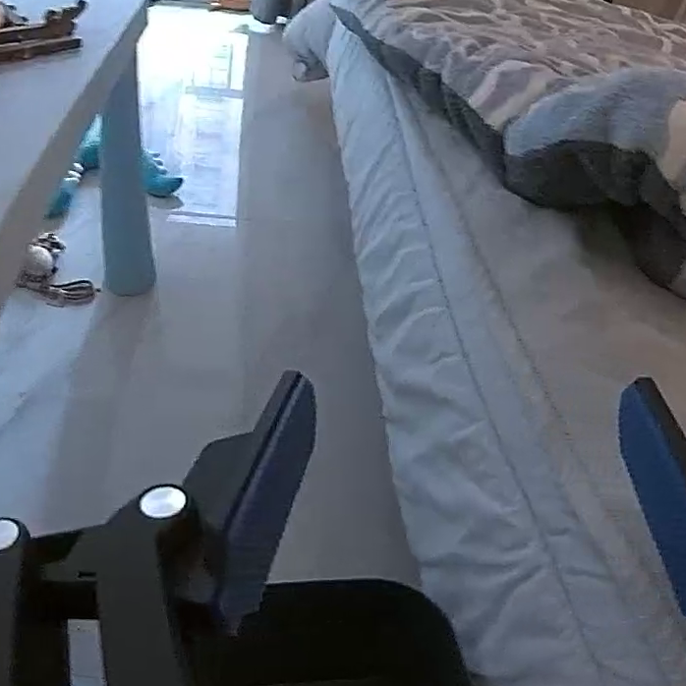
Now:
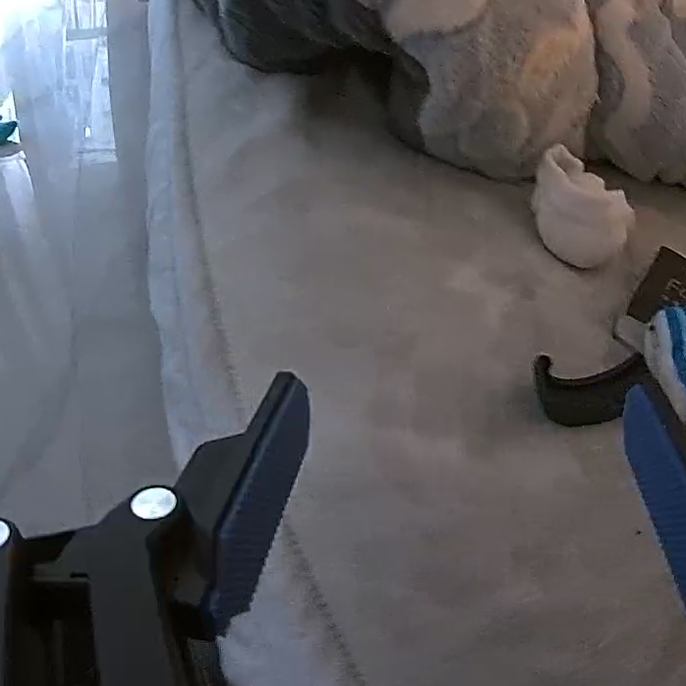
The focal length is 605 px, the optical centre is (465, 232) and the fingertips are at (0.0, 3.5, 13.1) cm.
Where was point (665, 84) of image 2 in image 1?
out of view
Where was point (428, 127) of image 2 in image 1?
out of view
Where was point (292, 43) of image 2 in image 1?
[585, 194]
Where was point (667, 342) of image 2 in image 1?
out of view
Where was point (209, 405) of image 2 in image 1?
[552, 461]
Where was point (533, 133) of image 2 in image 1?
out of view
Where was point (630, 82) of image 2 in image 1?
out of view
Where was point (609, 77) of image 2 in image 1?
out of view
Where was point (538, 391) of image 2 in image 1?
out of view
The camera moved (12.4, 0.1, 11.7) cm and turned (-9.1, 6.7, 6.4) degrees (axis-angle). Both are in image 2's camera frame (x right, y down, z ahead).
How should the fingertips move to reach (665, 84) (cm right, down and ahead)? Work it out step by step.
Match in image 1: out of view, so can't triangulate
Depth: about 33.7 cm
Right of the camera: about 11.8 cm
Down from the camera: about -8.8 cm
Offset = (right, down, depth) - fingertips = (11.8, -8.8, 33.7) - (0.0, 3.5, 13.1) = (11.8, -12.3, 20.6) cm
Would closing now pinch that exact spot? no
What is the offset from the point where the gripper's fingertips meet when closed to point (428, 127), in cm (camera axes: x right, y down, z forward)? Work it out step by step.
Match in image 1: out of view, so can't triangulate
Depth: about 29.7 cm
Right of the camera = (x - centre x) * depth / focal length = (428 - 465) * 29.7 / 605 = -1.8 cm
Down from the camera = (y - centre y) * depth / focal length = (127 - 232) * 29.7 / 605 = -5.2 cm
Offset = (right, down, depth) - fingertips = (-1.8, -5.2, 29.7) - (0.0, 3.5, 13.1) = (-1.8, -8.7, 16.6) cm
Would closing now pinch that exact spot? no
